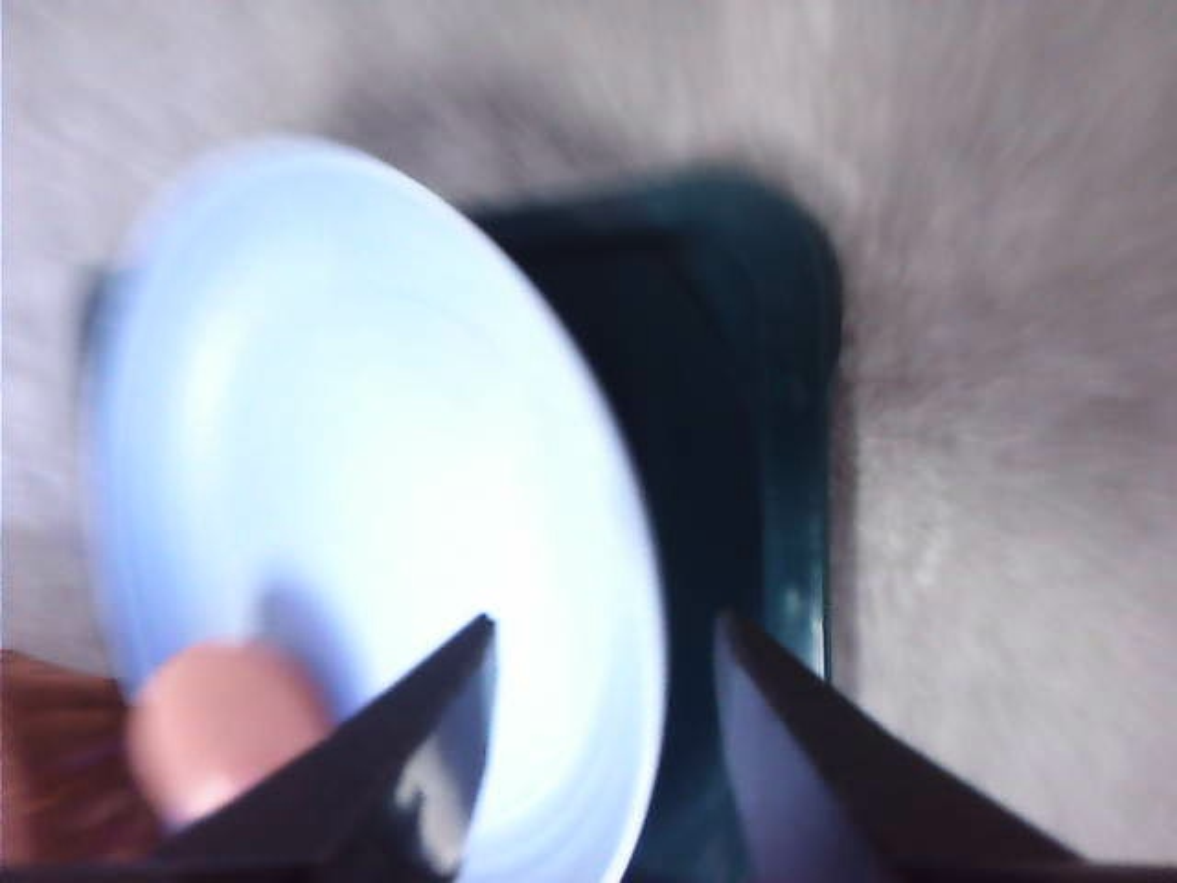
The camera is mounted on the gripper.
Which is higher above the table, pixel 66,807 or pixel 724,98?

pixel 66,807

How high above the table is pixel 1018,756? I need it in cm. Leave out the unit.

0.0

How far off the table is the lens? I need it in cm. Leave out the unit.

15.4

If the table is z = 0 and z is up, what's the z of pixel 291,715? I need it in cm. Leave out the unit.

2.7

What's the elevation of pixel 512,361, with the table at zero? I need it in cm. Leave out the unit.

1.6

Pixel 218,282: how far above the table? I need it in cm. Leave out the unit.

2.2

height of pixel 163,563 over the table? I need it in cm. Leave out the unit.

2.0

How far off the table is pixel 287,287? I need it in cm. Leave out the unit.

1.6

